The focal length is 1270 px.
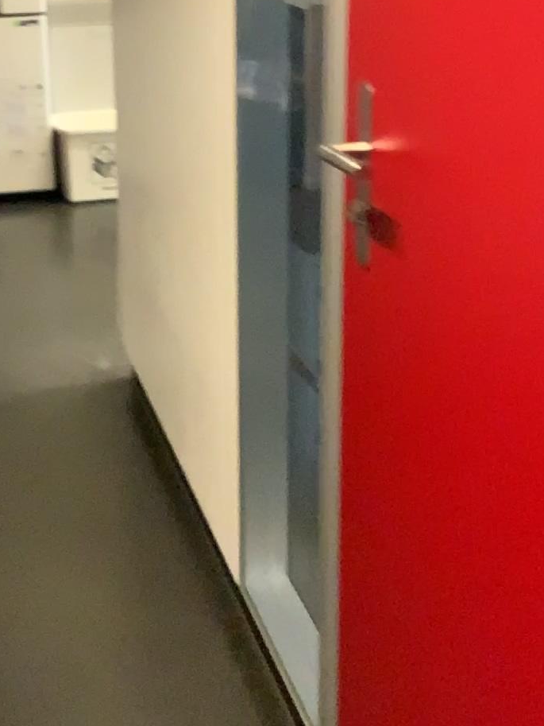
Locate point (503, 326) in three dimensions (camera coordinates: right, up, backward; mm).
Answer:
(219, 36, -1232)

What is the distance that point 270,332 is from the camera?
2.29 metres

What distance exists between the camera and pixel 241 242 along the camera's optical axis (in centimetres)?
226

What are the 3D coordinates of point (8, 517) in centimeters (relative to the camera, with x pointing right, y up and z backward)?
(-58, -34, -281)

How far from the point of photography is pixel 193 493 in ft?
9.03

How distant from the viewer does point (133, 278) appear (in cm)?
329

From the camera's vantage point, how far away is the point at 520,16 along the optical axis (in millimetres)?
1116

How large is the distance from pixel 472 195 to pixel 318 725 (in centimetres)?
113

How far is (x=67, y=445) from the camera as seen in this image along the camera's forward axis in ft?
10.3

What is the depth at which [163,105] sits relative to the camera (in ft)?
9.12

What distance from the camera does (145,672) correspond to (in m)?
2.33

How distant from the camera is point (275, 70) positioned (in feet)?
6.84

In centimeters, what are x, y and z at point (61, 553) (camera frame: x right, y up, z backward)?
(-44, -39, -268)
